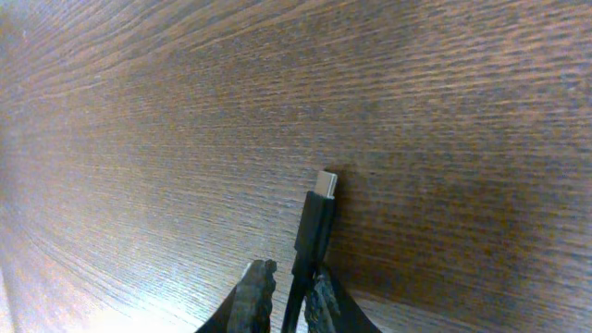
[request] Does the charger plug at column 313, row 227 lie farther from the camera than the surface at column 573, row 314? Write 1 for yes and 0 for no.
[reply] 1
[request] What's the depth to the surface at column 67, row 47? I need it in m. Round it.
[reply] approx. 0.22 m
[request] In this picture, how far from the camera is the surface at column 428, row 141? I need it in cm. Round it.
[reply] approx. 7 cm
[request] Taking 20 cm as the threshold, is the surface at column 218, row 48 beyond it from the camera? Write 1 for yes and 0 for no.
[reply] 0
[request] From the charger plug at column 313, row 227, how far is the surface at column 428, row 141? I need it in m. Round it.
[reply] approx. 0.04 m
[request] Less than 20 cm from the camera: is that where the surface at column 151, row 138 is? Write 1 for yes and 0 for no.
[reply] 1
